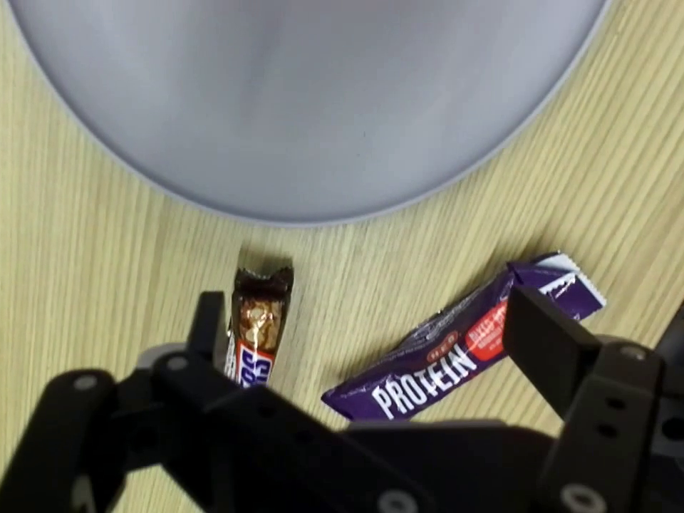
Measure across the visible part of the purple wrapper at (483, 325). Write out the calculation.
Physical span ≈ 14.5 cm
Edge pixels: (336, 410), (580, 271)
Span in the image = √((580 − 336)² + (410 − 271)²) = 281 px
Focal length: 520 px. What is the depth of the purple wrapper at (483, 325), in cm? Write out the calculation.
Distance from the camera = focal length × physical span ÷ span in the image = 520 × 14.5 ÷ 281 = 26.8 cm
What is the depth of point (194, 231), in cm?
28.4
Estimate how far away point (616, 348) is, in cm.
11.4
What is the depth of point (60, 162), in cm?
27.6
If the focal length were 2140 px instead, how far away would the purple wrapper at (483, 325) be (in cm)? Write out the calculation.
Distance from the camera = focal length × physical span ÷ span in the image = 2140 × 14.5 ÷ 281 = 110.4 cm
